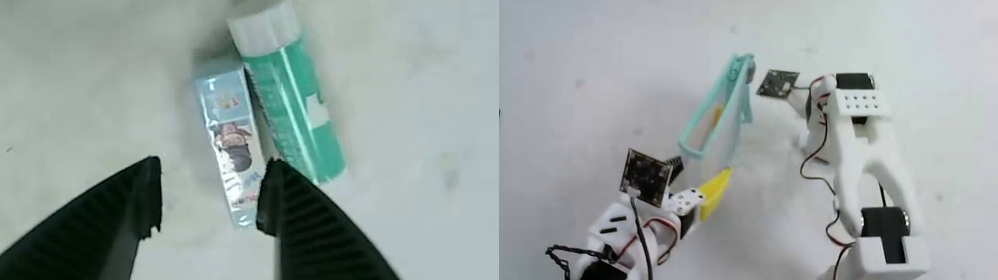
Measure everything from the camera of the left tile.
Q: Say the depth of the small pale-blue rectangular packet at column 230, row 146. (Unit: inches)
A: about 6.4 in
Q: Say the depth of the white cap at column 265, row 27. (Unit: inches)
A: about 5.8 in
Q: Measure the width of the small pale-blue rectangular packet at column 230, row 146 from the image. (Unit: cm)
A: about 1.6 cm
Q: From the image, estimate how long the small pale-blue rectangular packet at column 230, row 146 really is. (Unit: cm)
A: about 5.9 cm
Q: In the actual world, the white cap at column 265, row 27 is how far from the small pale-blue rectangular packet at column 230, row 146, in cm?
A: about 4.0 cm
